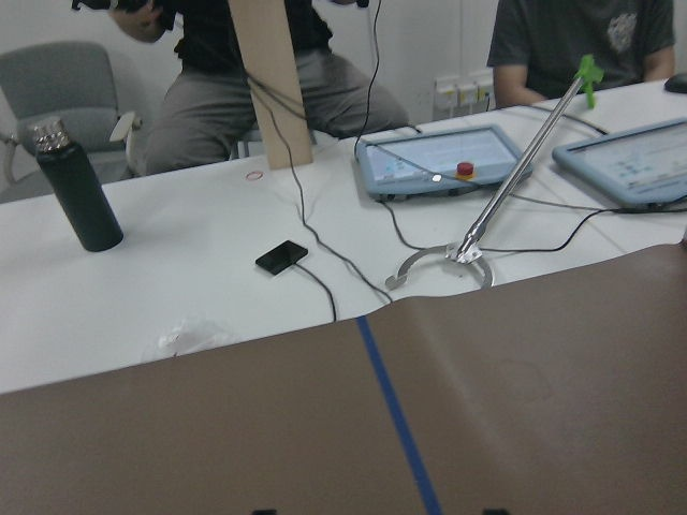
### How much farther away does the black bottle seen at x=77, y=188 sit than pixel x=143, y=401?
It's 0.243 metres farther away.

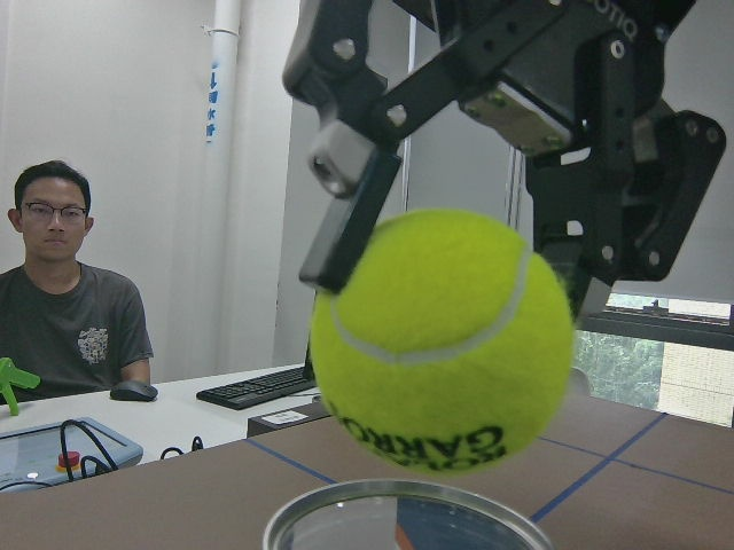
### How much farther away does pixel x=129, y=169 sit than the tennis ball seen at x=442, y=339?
It's 2.329 metres farther away.

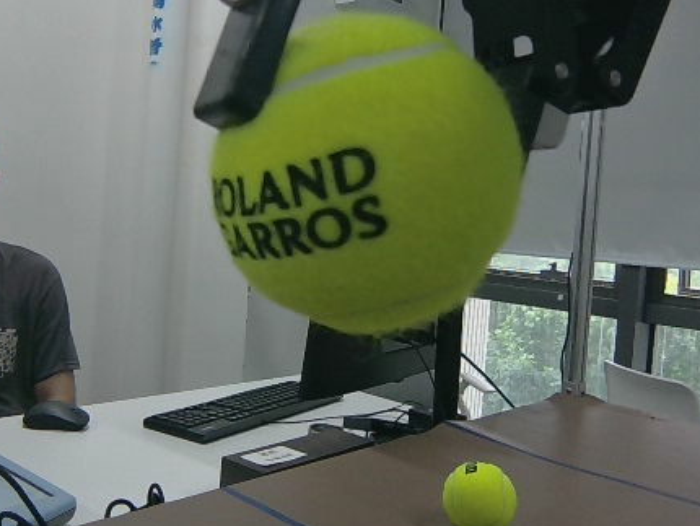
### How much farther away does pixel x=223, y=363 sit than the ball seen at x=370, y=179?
It's 2.324 metres farther away.

